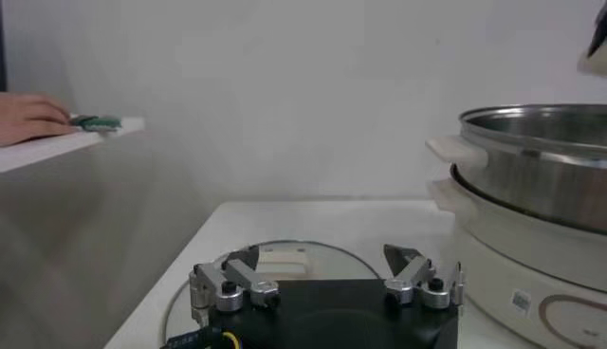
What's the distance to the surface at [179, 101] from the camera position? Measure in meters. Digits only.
0.664
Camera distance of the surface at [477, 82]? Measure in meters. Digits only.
0.605
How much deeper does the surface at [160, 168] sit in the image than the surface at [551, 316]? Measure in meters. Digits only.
0.432
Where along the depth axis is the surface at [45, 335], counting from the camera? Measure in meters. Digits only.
0.939
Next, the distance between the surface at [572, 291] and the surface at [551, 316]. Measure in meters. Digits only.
0.033
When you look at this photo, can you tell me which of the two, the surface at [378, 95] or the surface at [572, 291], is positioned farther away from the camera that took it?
surface at [378, 95]
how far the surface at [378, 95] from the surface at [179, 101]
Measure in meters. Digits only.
0.419
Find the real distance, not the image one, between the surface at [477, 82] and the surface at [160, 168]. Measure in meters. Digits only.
0.702
